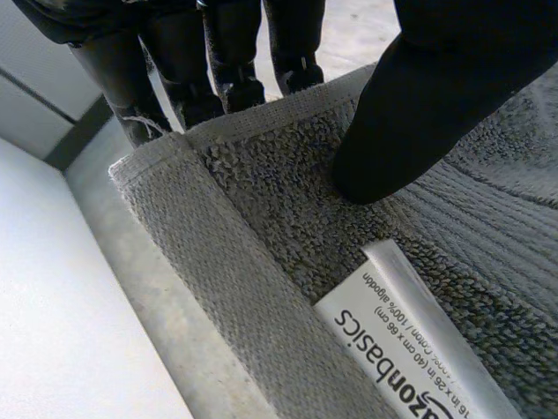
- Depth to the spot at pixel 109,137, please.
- 202.3 centimetres.
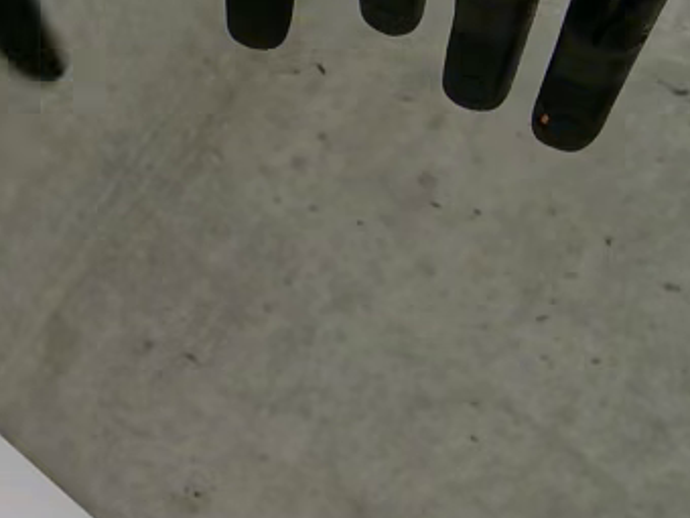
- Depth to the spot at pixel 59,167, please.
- 69.9 centimetres.
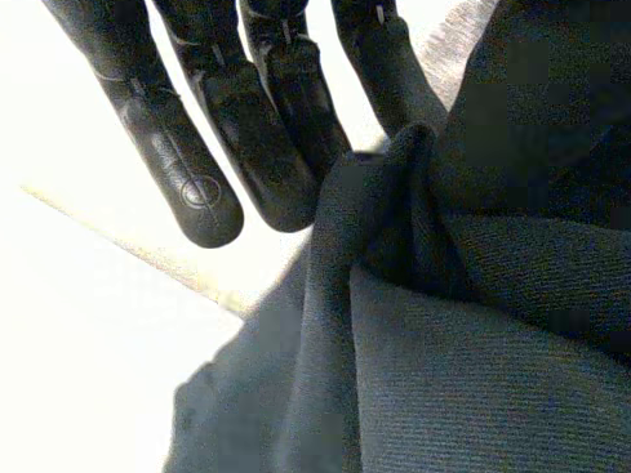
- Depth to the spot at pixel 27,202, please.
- 46.9 centimetres.
